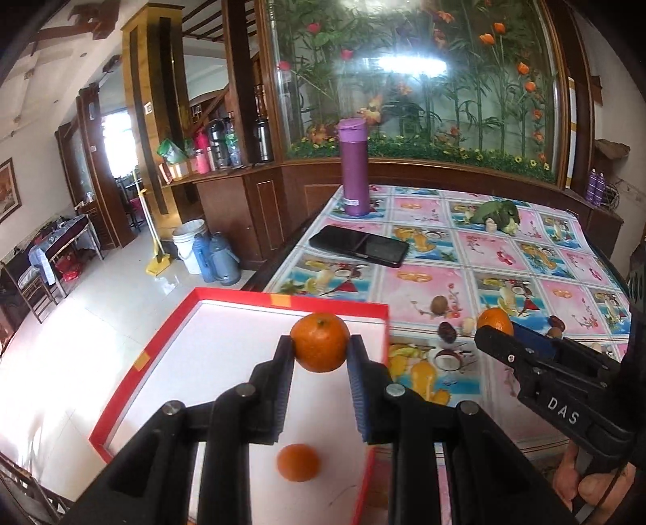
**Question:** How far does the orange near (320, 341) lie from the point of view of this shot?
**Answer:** 11.2 cm

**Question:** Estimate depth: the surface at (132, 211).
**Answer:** 282.7 cm

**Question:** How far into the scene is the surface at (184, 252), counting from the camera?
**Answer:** 171.9 cm

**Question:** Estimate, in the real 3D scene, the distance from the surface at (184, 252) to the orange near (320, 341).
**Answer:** 193.0 cm

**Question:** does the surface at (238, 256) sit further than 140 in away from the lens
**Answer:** no

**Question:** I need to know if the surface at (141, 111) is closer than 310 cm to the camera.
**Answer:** yes

